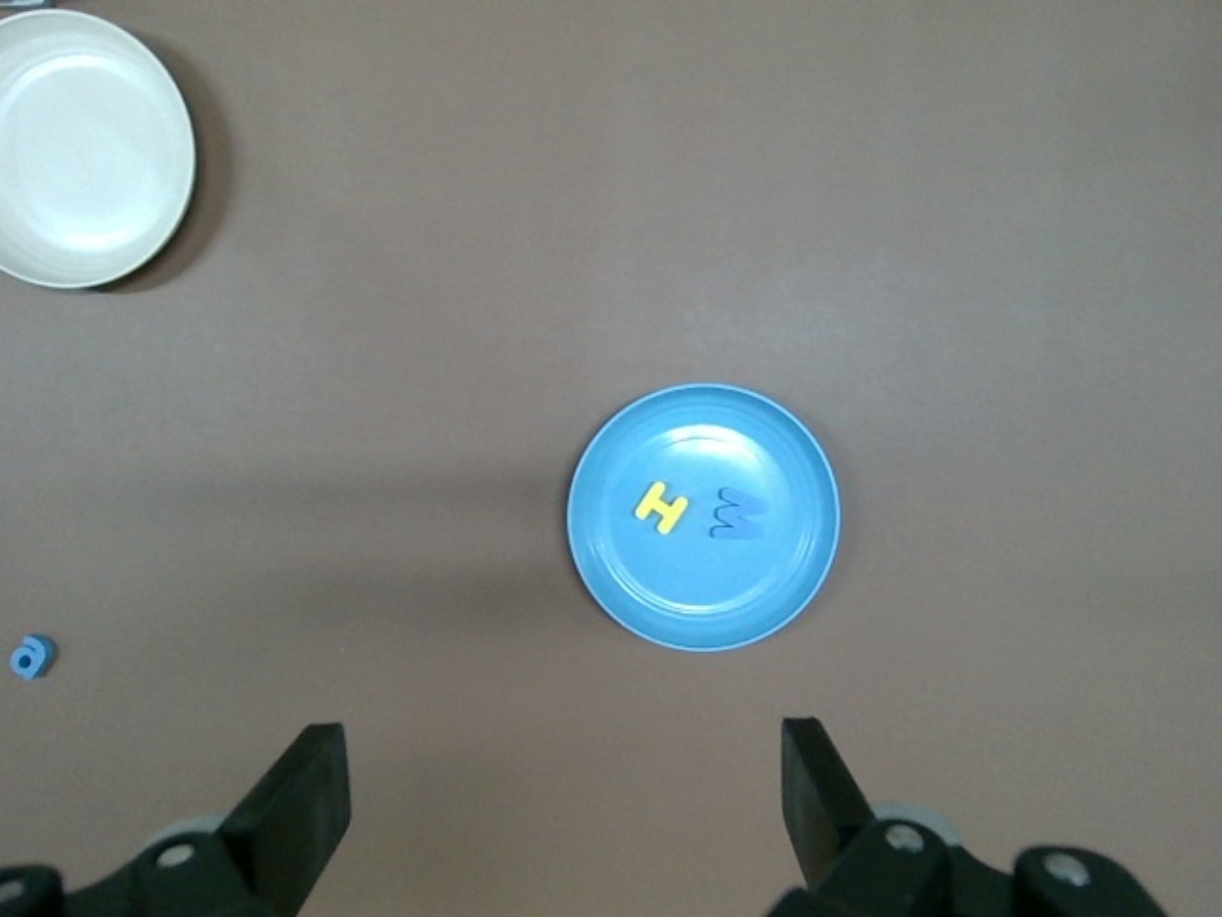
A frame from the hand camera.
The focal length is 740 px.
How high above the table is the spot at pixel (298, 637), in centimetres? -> Its height is 0.0 centimetres.
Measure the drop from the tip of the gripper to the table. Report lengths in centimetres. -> The tips are 40.2 centimetres up.
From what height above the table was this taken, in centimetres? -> It's 56.0 centimetres up.
